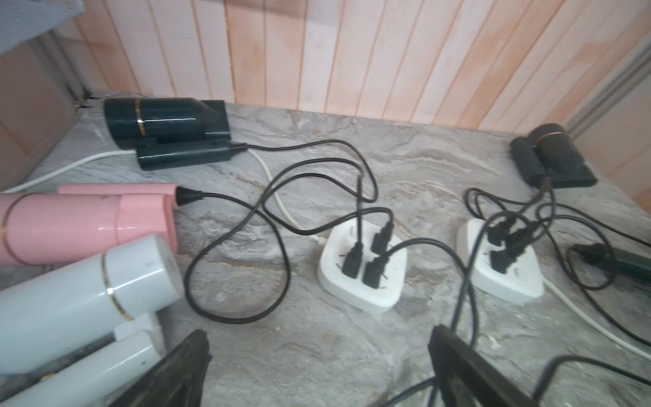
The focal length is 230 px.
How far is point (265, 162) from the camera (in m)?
0.375
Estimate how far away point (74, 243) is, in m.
0.208
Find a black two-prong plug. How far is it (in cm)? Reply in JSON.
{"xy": [374, 270], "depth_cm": 24.2}
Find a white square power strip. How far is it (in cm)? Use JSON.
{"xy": [374, 300], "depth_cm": 23.6}
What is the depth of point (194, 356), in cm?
8.4
